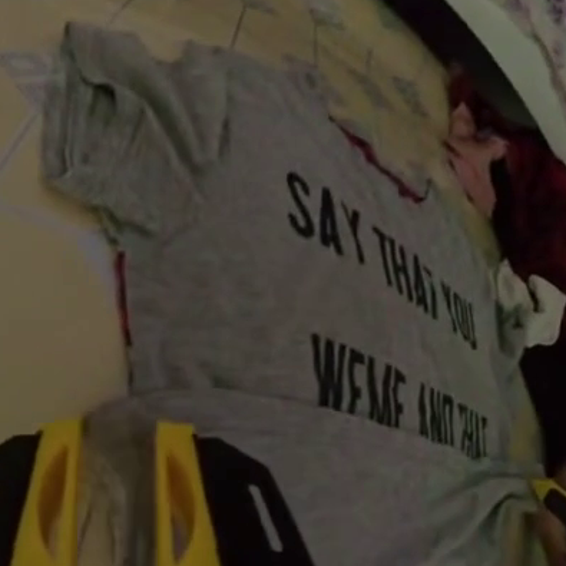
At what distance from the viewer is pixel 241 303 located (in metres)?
0.244

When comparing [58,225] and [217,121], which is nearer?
[58,225]

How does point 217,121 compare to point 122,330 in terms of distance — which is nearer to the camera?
point 122,330

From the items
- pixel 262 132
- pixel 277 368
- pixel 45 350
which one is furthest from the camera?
pixel 262 132

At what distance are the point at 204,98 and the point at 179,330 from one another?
190 mm

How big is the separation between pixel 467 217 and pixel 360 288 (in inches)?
17.47

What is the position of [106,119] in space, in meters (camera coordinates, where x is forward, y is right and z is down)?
(0.236, -0.099, -0.108)

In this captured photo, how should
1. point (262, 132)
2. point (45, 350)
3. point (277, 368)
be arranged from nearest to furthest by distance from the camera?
point (45, 350) < point (277, 368) < point (262, 132)

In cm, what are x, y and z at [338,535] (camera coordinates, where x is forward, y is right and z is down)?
(23.5, 4.7, 15.7)

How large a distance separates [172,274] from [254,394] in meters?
0.081

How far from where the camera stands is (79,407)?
6.17 inches

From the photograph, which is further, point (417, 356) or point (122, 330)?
point (417, 356)

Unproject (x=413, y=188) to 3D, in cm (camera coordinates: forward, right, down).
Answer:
(52.7, 16.7, -12.4)

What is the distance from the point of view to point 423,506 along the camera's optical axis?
1.033ft

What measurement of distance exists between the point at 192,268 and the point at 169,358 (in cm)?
5.7

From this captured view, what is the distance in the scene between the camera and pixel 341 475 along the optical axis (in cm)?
25.1

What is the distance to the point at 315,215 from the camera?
336 millimetres

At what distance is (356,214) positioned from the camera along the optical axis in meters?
0.384

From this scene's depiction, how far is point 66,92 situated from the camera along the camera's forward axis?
0.745 ft

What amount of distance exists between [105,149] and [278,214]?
12.8cm

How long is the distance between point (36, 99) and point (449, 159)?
2.340ft

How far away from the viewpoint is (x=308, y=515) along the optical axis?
23.0 cm

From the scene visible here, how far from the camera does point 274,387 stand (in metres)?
0.236
